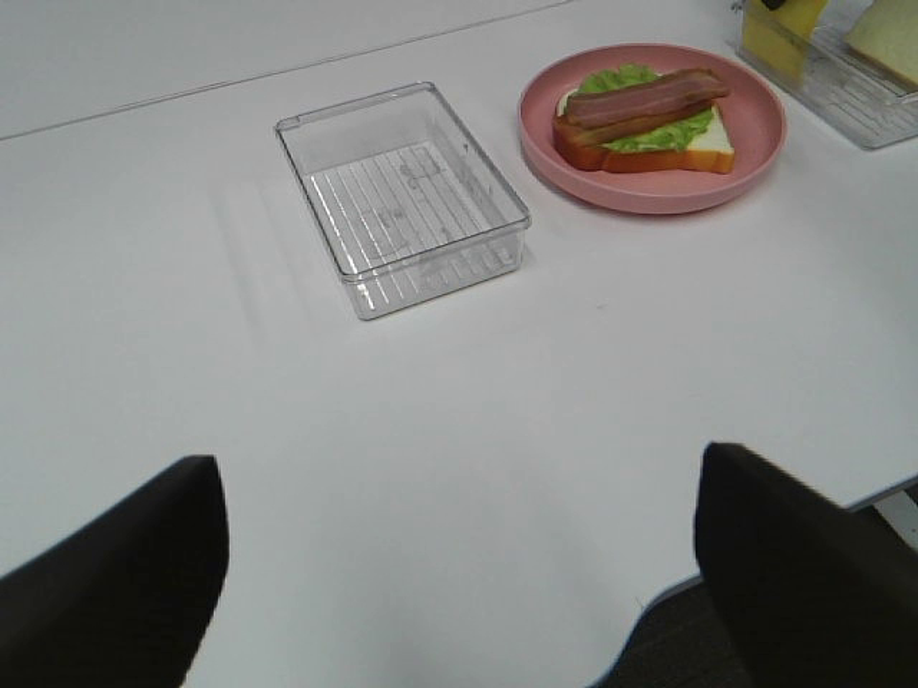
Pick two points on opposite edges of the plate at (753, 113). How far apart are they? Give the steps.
Physical span ≈ 20.3 cm
Edge pixels: (521, 128), (785, 128)
Span in pixels = 785 − 521 = 264 px
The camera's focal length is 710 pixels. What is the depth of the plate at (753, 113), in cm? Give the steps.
Distance from the camera = focal length × physical span ÷ span in pixels = 710 × 20.3 ÷ 264 = 54.6 cm
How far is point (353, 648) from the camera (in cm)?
33.9
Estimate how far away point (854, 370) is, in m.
0.434
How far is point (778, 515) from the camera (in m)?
0.094
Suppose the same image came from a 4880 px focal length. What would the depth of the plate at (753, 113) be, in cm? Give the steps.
Distance from the camera = focal length × physical span ÷ span in pixels = 4880 × 20.3 ÷ 264 = 375.2 cm
